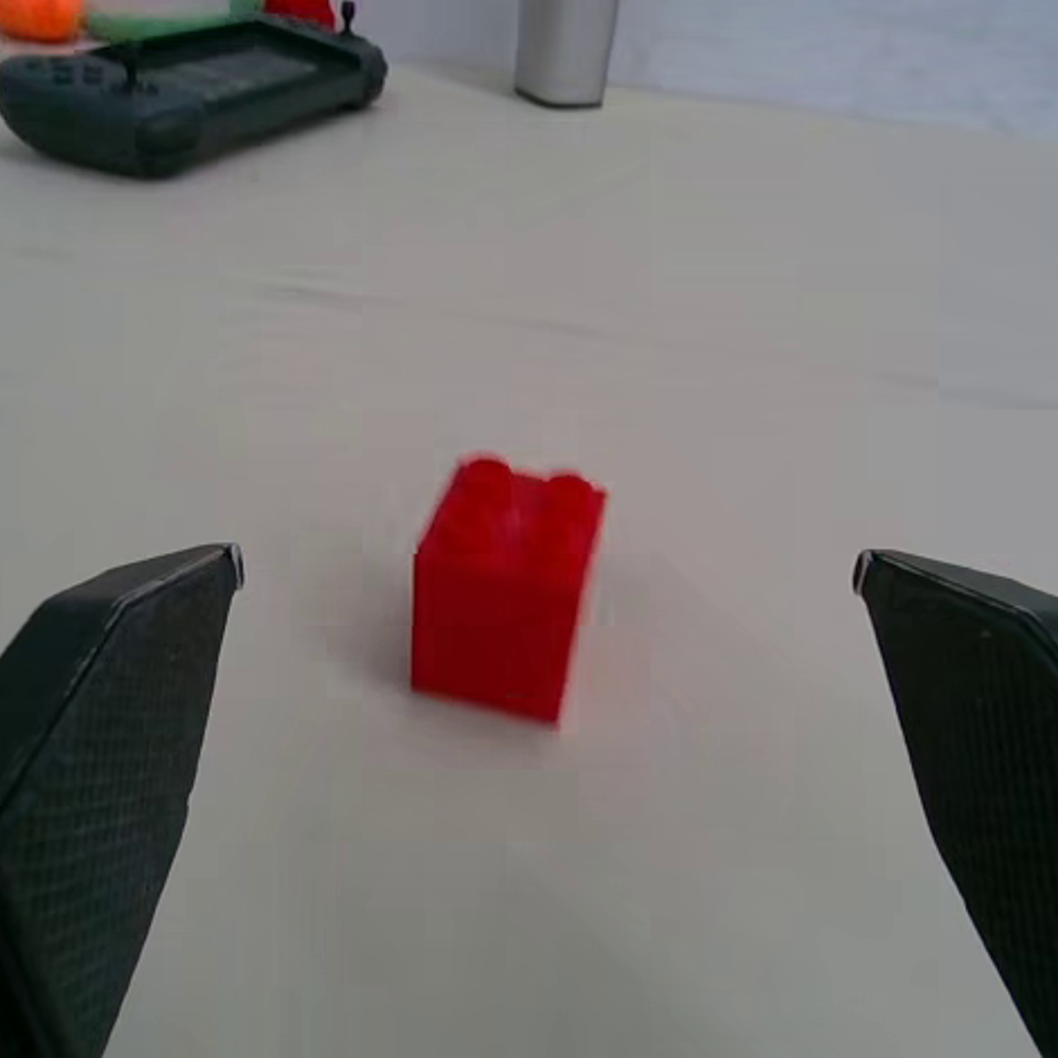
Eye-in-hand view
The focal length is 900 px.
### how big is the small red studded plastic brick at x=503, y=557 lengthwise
My estimate is 4.6 centimetres.

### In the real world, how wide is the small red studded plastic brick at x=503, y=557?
3.0 centimetres

